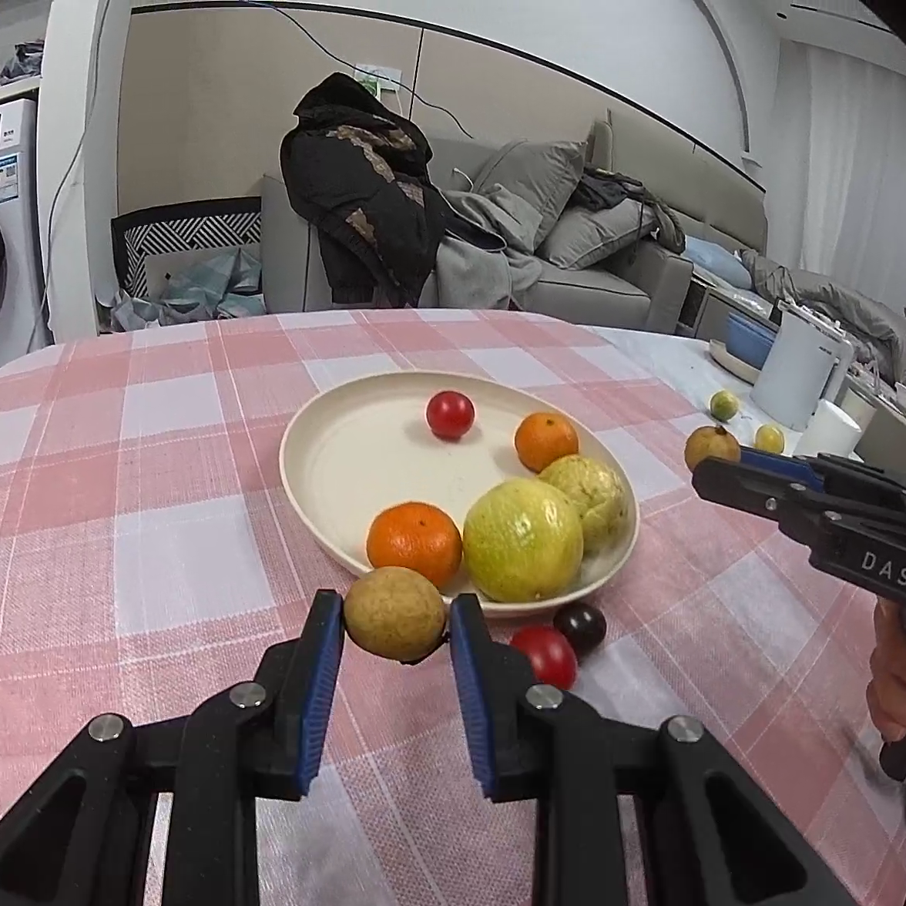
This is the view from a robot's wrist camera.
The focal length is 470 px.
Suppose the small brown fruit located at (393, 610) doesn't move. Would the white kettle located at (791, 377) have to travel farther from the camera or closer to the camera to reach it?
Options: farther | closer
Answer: closer
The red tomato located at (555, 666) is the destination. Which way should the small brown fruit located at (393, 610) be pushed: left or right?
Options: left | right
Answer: right
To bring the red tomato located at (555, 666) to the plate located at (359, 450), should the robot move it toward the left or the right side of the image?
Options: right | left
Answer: left
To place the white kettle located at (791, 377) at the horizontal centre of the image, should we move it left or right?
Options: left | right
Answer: left
